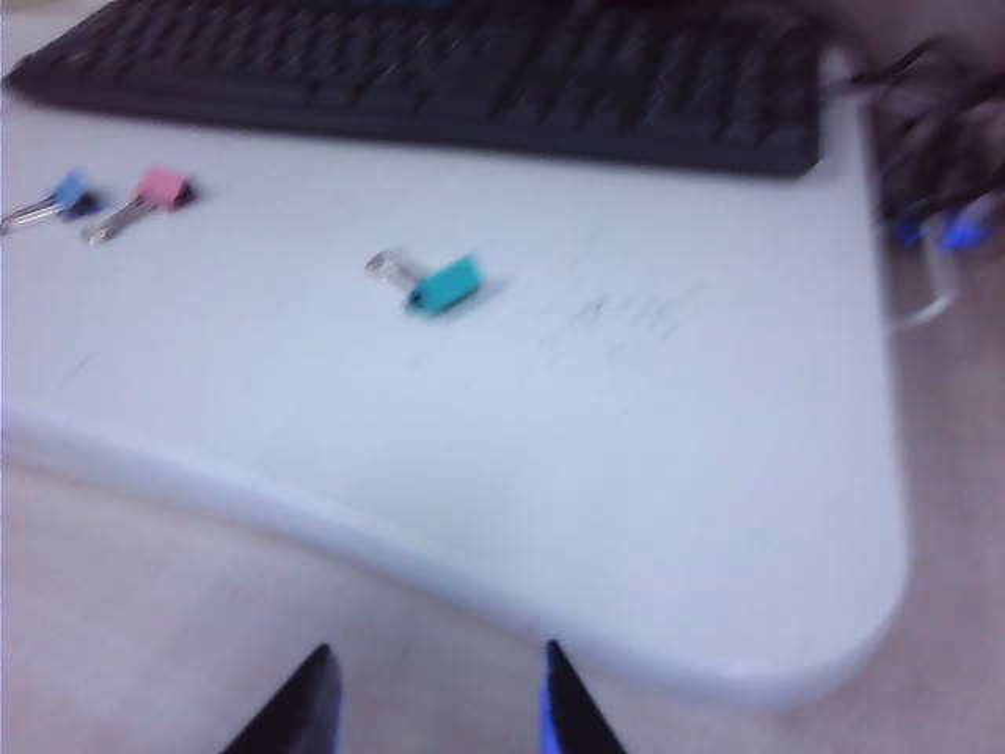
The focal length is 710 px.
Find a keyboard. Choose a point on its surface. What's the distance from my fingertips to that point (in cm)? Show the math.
Where the fingertips would meet: at (444, 652), depth ≈ 9.6 cm
Keyboard: at (608, 82), depth ≈ 35.7 cm
Ahead = object depth - fingertip depth = 35.7 - 9.6 = 26.1 cm
Right of the fingertips ≈ 5.7 cm
Down from the fingertips ≈ -18.2 cm
Total distance = sqrt(ahead^2 + right^2 + down^2) = sqrt(26.1^2 + 5.7^2 + (-18.2)^2) = 32.3 cm
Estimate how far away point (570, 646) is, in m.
0.17
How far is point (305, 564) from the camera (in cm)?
24.3
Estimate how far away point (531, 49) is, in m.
0.39
